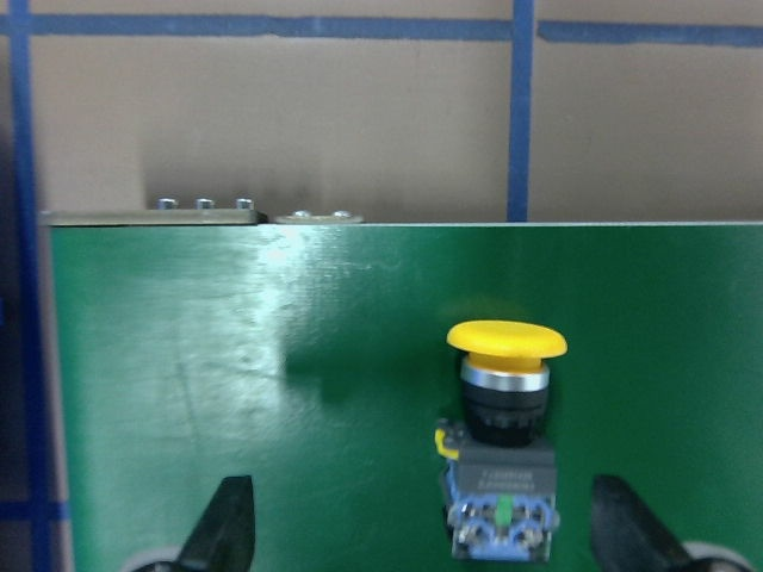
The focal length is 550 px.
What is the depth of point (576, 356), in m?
0.210
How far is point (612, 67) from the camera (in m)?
0.267
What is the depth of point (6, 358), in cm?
27.5
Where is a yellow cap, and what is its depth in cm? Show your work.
Pixel: (498, 346)
Opposite edges: (448, 343), (566, 349)
Size in the image = √((566 - 448)² + (349 - 343)²) = 118 px
Actual size ≈ 4.3 cm
Distance = focal length · actual size / size in the image = 550 · 4.3 / 118 = 20.0 cm
